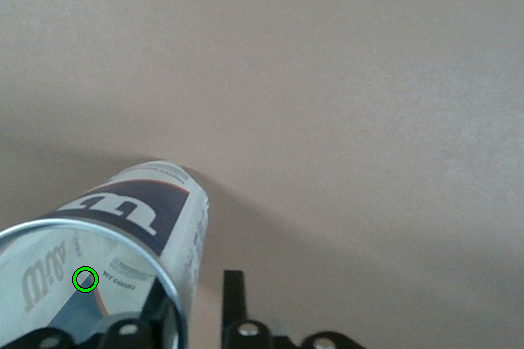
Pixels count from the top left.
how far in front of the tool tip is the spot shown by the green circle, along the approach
4.3 centimetres
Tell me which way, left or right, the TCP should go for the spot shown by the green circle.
left
